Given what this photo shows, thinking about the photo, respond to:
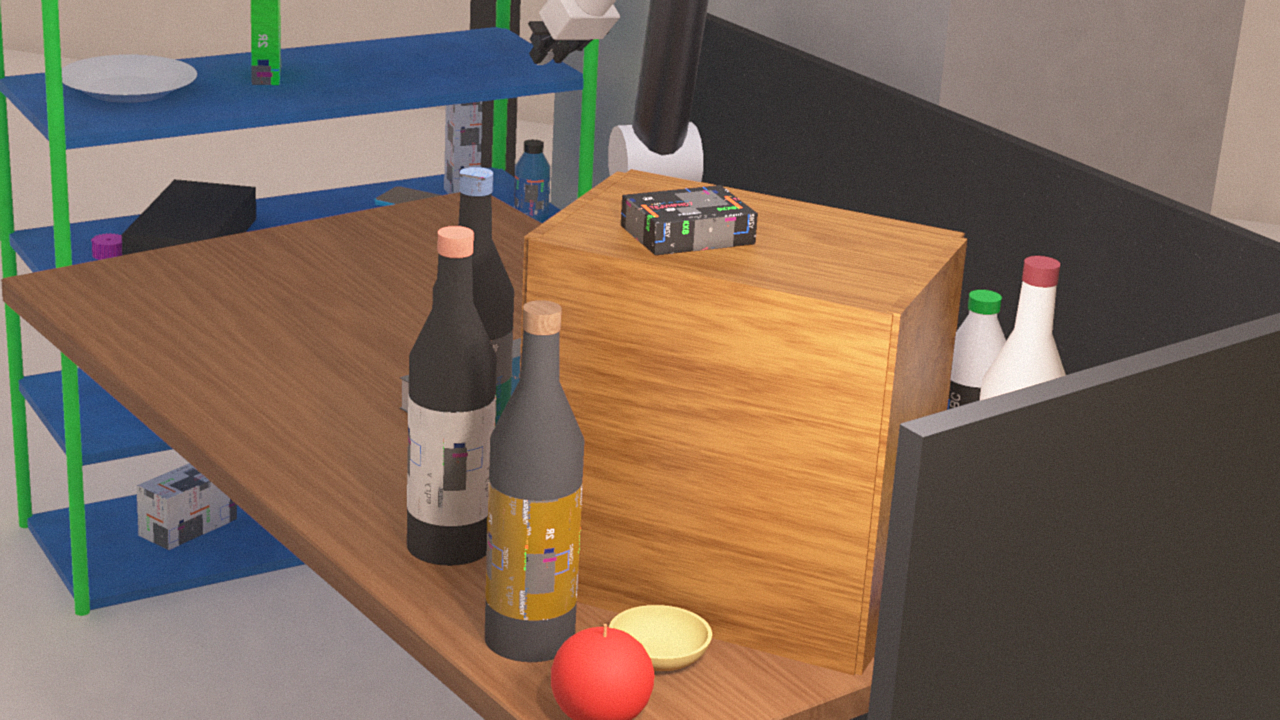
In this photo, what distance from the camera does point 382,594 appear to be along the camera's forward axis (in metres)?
1.97

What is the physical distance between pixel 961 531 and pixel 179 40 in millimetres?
4443

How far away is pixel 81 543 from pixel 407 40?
89.1 cm

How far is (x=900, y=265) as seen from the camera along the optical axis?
1.85 m

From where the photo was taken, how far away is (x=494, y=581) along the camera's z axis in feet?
6.11

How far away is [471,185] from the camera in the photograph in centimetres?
206.1

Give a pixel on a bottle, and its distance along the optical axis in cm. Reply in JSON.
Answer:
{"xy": [534, 504], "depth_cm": 181.8}

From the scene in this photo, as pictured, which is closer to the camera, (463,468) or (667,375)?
(667,375)

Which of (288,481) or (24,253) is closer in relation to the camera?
(288,481)

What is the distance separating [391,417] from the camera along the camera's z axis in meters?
2.29

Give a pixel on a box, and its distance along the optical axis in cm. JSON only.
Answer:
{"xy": [688, 220], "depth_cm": 184.1}

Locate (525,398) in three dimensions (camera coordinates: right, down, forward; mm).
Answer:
(-91, 30, 1804)

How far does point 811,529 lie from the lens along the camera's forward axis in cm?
185.1

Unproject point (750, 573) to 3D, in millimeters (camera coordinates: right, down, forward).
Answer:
(92, 177, 1890)

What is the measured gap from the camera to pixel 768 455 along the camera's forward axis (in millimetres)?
1843

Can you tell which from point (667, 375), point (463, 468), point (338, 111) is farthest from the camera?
point (338, 111)

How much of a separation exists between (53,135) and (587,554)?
1.29m

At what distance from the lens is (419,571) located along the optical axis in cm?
200.6

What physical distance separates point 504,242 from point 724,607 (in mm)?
935
